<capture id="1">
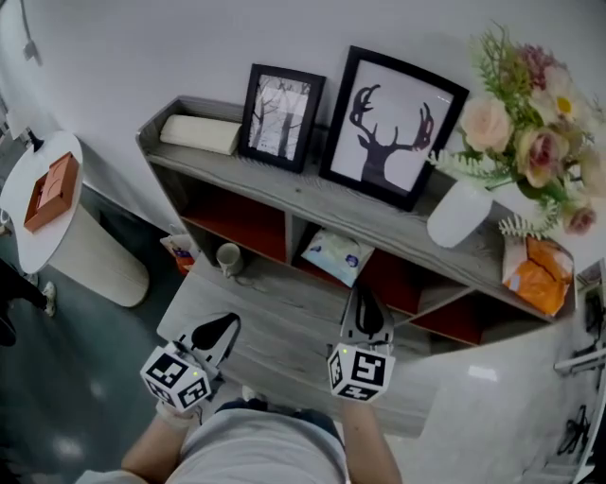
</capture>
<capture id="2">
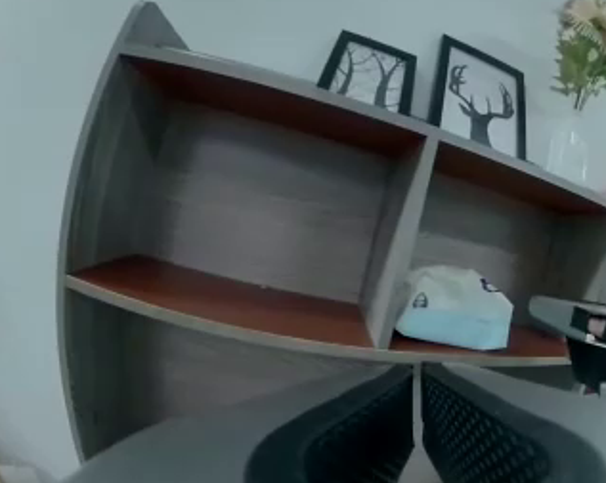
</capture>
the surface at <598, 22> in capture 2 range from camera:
167 mm
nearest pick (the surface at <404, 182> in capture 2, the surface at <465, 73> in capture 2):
the surface at <404, 182> in capture 2
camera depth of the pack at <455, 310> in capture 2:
277 mm
